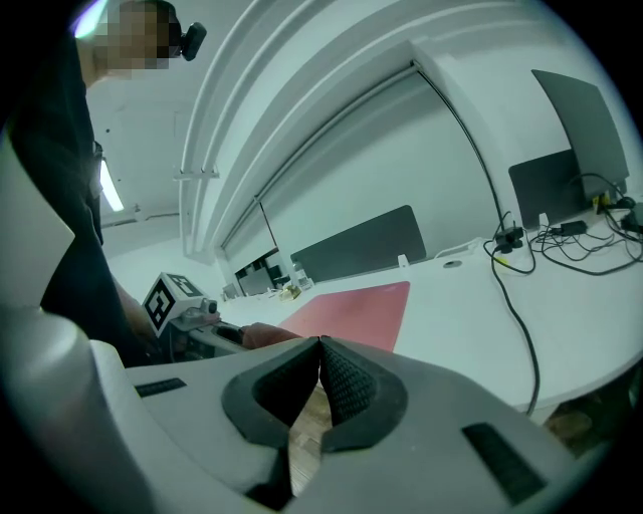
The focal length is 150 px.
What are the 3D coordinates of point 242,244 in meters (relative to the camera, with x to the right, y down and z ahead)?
(-1.214, -0.241, 2.223)

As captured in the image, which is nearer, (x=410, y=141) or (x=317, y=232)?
(x=410, y=141)

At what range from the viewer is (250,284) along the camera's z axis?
1.669 metres

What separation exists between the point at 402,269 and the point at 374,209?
0.473 m

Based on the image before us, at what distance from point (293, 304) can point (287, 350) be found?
0.713 metres

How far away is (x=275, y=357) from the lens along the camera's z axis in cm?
7.4

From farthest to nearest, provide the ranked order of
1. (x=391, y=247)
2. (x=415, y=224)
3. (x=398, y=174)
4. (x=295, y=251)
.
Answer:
(x=295, y=251) > (x=398, y=174) > (x=391, y=247) > (x=415, y=224)

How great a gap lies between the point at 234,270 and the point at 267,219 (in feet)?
5.634

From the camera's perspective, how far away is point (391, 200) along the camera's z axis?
83.2 cm

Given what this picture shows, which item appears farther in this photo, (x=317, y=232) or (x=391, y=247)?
(x=317, y=232)

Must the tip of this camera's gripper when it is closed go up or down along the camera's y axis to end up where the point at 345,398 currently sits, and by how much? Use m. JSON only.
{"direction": "down", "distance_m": 0.029}

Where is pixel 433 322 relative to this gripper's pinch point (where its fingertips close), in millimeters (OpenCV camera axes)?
(231, 72, 141)

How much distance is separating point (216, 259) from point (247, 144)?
2.483 m

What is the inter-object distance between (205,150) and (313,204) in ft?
3.877

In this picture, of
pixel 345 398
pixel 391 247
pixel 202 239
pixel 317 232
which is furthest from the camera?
pixel 202 239

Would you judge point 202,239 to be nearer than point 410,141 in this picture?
No

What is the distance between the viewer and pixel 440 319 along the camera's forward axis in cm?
24.4

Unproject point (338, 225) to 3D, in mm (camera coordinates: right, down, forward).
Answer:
(133, -257, 1112)

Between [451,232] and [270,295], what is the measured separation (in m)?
1.373

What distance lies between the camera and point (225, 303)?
81.46 inches

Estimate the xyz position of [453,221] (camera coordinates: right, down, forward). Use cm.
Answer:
(71.6, -20.7, 65.0)

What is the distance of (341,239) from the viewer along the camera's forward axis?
0.791 m

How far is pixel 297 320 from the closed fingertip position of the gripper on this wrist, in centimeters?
48.1

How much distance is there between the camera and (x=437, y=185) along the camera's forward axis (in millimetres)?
649

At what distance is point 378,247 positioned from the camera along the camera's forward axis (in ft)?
2.244

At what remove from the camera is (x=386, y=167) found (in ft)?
2.578

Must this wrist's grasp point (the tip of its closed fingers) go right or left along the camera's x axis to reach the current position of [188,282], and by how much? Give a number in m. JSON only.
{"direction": "left", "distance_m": 0.206}
